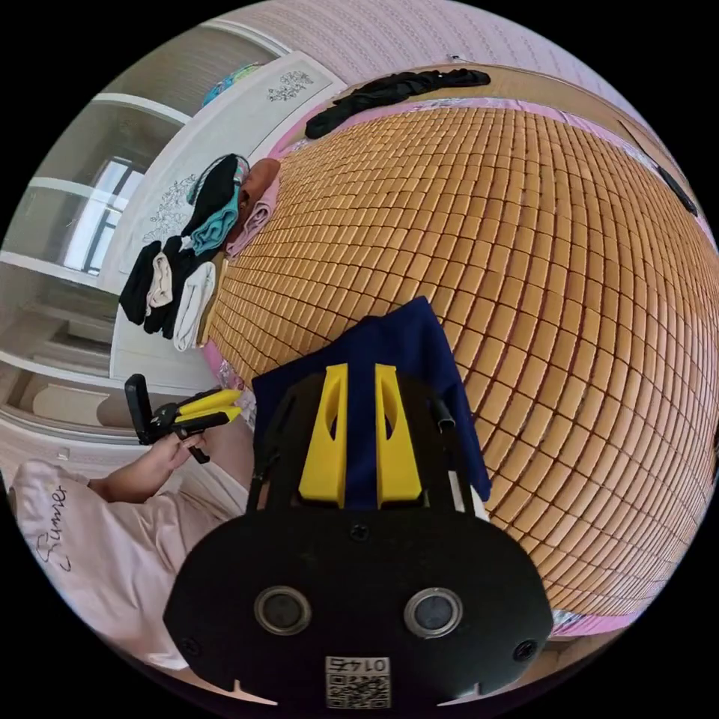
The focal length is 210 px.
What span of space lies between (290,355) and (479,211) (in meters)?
0.382

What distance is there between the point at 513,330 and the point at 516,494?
0.177 m

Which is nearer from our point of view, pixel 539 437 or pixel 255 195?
pixel 539 437

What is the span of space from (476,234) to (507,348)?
0.162m

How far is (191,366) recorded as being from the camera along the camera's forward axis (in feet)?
3.853

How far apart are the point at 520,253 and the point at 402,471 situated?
28.5cm

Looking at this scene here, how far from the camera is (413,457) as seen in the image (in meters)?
0.068

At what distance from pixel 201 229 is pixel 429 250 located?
2.208 feet

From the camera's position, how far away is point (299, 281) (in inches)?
14.75

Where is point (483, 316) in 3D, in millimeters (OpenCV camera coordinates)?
(140, -58, 212)

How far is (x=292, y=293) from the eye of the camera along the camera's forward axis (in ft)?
1.249

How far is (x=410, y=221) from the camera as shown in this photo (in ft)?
0.906

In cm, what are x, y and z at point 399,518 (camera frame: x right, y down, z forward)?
(1.0, 4.0, 4.7)

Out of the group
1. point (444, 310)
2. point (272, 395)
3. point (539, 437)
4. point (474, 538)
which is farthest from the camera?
point (272, 395)

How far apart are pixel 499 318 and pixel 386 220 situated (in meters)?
0.238

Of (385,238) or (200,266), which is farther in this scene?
(200,266)

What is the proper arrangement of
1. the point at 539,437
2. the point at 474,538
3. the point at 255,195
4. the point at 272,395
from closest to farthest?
the point at 474,538
the point at 539,437
the point at 272,395
the point at 255,195

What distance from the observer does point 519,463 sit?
0.545ft

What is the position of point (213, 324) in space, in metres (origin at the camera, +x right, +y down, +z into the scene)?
(-0.500, -0.145, 0.607)

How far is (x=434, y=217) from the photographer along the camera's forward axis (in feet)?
0.842

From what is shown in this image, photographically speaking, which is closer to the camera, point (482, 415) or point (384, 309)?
point (482, 415)

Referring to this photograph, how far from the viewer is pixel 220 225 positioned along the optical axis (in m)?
0.463

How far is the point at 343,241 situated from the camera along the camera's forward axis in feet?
1.111
